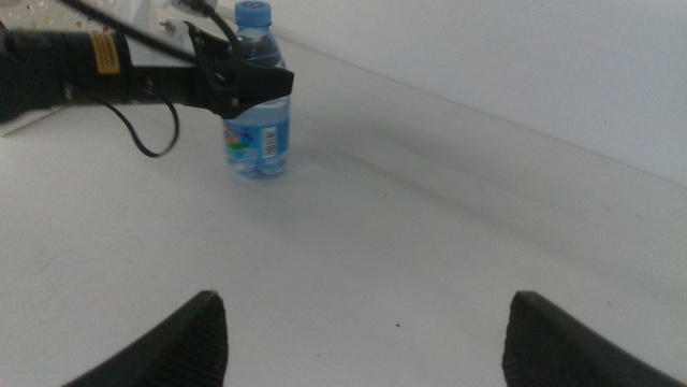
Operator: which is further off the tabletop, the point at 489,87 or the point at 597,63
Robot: The point at 597,63.
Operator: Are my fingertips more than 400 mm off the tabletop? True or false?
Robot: False.
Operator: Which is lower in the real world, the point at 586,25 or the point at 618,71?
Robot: The point at 618,71.
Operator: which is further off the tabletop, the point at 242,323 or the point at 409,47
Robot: The point at 409,47.
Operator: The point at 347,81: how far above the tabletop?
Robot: 0 mm.
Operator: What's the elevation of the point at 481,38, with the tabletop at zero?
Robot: 87 mm.
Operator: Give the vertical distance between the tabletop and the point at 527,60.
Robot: 79 mm.
